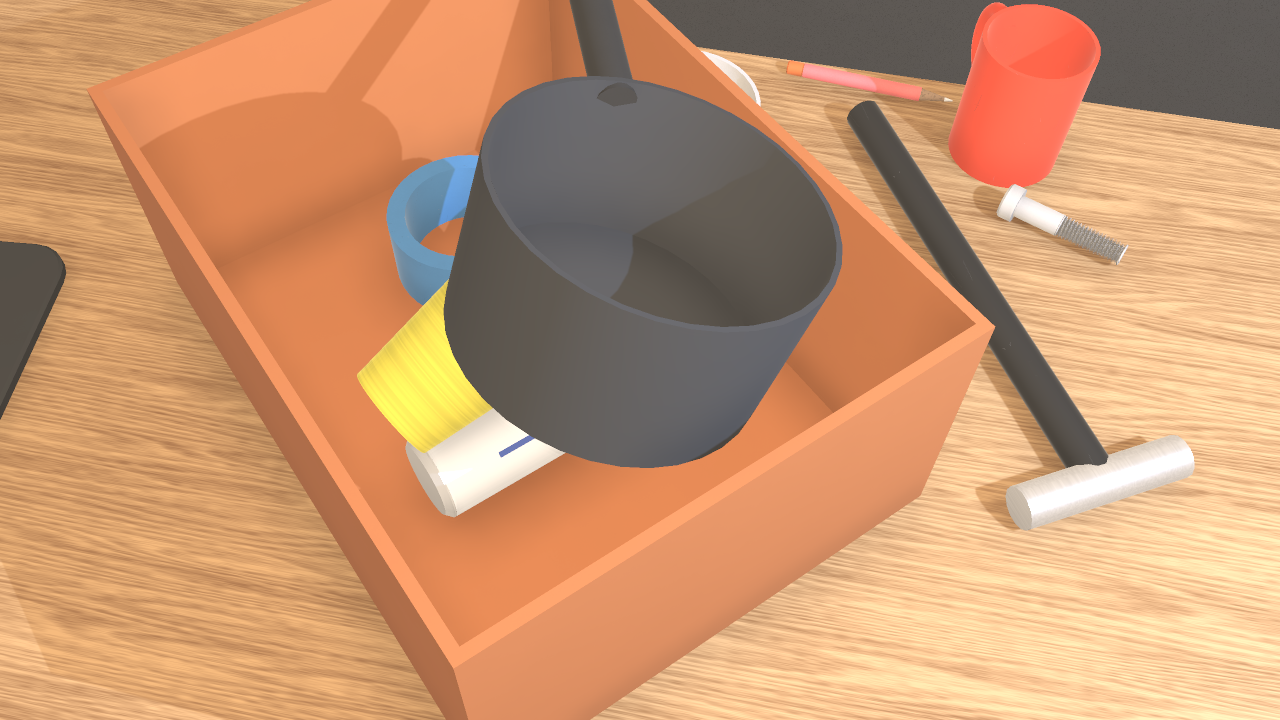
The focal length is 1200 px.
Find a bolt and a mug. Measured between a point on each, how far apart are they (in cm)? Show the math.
Bolt: pixel (1056, 223), depth ≈ 82.2 cm
Mug: pixel (1015, 106), depth ≈ 80.5 cm
Offset across the image ≈ 8.3 cm
Depth offset = 82.2 − 80.5 = 1.7 cm
Total distance = √(offset across the image² + depth offset²) = √(8.3² + 1.7²) = 8.5 cm
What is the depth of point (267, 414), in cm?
67.5
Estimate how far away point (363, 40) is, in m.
0.741
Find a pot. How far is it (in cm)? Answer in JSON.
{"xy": [643, 241], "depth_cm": 65.6}
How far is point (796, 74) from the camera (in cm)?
92.2
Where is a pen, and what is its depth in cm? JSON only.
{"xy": [862, 82], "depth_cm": 91.2}
